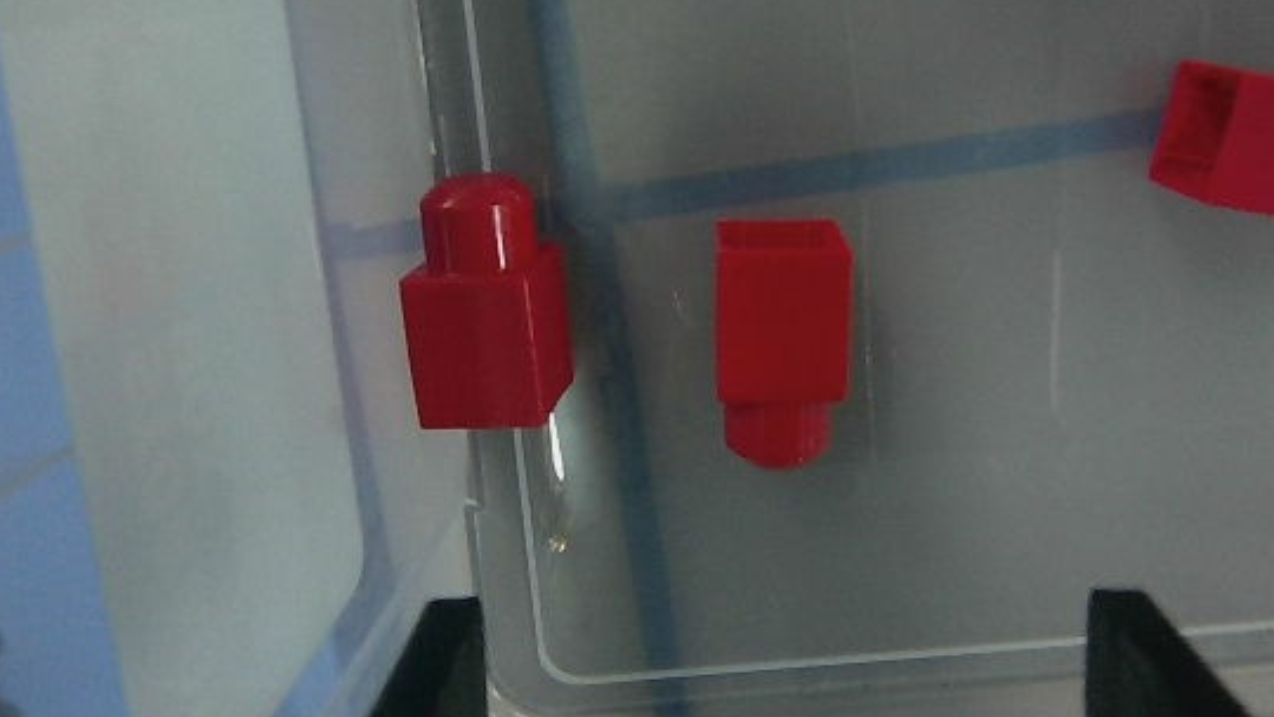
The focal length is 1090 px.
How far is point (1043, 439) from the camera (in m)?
0.298
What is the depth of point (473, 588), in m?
0.305
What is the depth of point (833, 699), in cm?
31.5
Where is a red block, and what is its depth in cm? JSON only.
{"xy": [487, 303], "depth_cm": 24.9}
